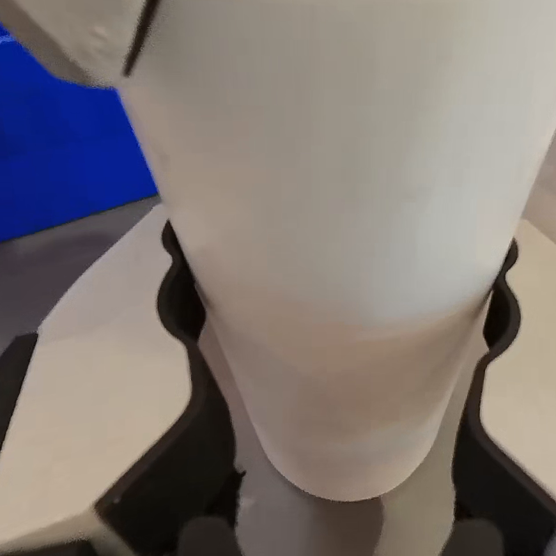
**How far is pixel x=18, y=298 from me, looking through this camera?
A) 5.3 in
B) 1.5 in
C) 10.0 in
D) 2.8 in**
C

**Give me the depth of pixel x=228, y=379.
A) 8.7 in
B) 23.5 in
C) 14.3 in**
A

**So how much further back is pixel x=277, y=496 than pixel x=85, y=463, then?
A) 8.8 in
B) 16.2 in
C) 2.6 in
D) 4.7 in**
D

